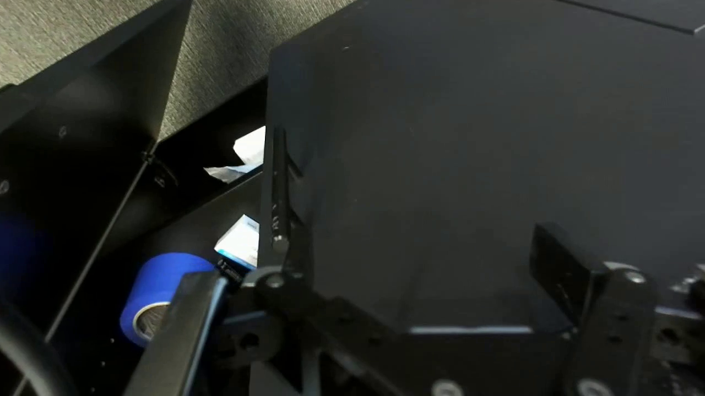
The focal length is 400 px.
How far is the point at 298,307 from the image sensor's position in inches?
3.92

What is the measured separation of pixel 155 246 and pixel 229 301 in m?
0.531

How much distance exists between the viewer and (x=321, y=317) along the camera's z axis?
0.092 meters

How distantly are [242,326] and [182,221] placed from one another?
50.2cm

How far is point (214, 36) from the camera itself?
82.6cm

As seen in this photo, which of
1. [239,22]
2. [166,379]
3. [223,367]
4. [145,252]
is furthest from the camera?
[239,22]

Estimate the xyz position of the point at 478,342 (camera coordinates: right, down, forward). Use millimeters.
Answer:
(29, 33, 93)

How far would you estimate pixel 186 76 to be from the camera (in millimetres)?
864

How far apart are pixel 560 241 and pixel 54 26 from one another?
3.228 feet

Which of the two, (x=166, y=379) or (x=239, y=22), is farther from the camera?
(x=239, y=22)

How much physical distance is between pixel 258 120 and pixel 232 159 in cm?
11.9

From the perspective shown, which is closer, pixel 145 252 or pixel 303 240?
pixel 303 240

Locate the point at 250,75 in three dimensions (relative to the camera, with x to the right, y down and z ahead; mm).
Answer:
(-227, -273, 883)

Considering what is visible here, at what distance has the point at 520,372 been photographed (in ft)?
0.276

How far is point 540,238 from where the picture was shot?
0.516 ft

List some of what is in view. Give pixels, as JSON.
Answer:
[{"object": "blue tape roll", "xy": [165, 294]}, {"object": "dark vertical bar handle", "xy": [280, 192]}]

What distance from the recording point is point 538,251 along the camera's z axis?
0.520ft

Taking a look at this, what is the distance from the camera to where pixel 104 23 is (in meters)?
0.796
